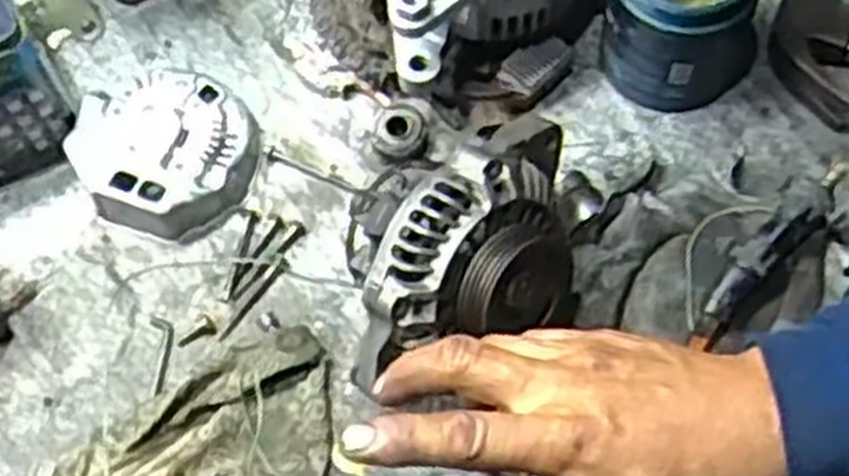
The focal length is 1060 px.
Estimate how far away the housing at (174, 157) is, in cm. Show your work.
Endpoints: (64, 148), (261, 148)
True size ≈ 12.7 cm
Apparent size = 261 - 64 = 197 px
Depth = focal length × true size / apparent size = 1060 × 12.7 / 197 = 68.3 cm
